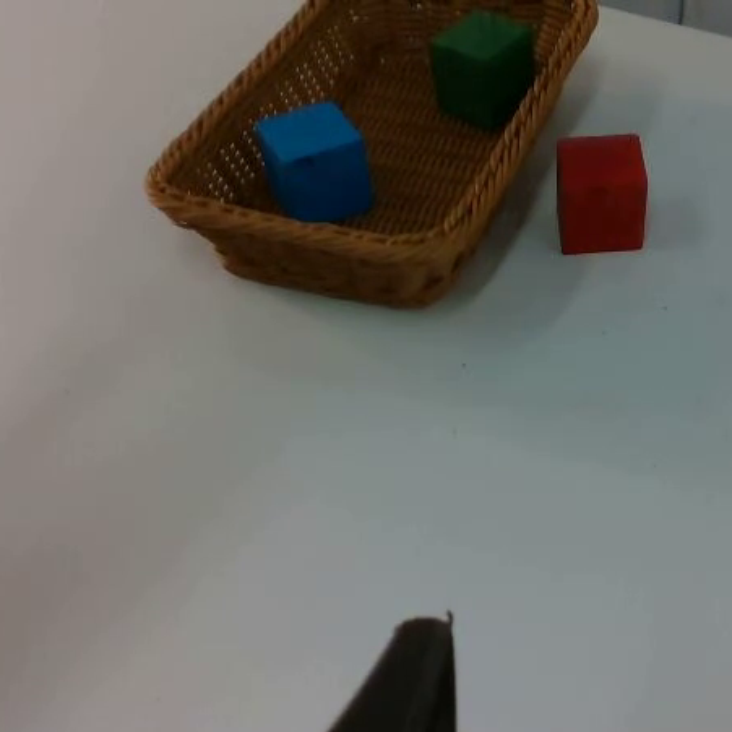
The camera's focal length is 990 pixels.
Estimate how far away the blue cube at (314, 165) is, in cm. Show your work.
Actual span ~ 5.9 cm
Opposite edges: (268, 178), (363, 152)
Span in pixels = sqrt((363 - 268)**2 + (178 - 152)**2) = 98 px
Distance from the camera = focal length * actual span / span in pixels = 990 * 5.9 / 98 = 59.6 cm
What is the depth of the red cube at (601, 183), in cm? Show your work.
Actual span ~ 6.5 cm
Opposite edges: (599, 137), (605, 251)
Span in pixels = sqrt((605 - 599)**2 + (251 - 137)**2) = 114 px
Distance from the camera = focal length * actual span / span in pixels = 990 * 6.5 / 114 = 56.4 cm
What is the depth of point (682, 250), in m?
0.590
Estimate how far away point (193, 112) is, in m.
0.713
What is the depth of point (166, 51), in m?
0.771
